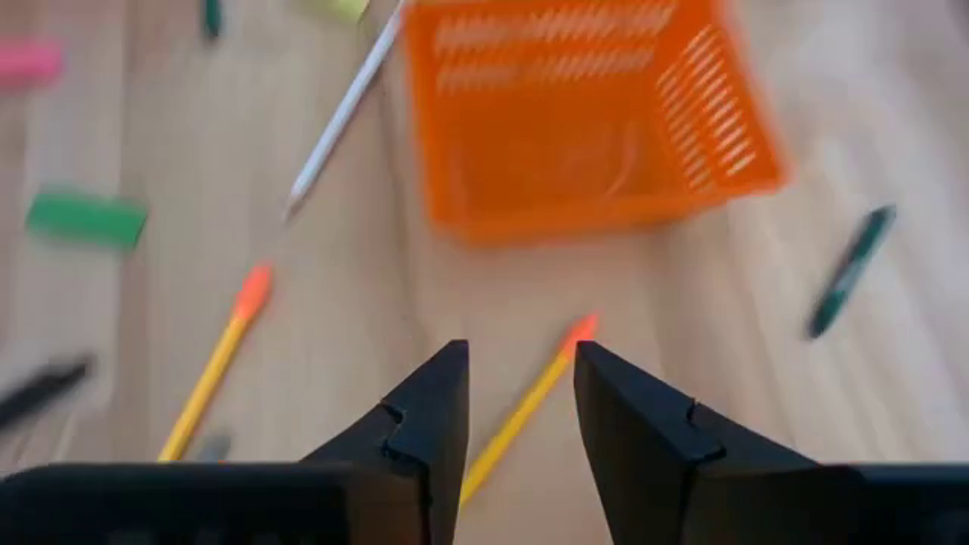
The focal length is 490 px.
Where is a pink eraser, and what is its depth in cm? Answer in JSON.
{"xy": [31, 62], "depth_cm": 25.7}
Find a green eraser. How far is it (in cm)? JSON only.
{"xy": [85, 215], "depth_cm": 23.6}
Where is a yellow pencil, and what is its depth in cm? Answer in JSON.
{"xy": [530, 397], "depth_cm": 22.3}
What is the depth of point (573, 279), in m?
0.246
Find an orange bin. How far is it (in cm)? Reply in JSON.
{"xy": [583, 112], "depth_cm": 27.3}
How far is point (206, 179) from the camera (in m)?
0.248
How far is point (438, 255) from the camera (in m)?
0.244
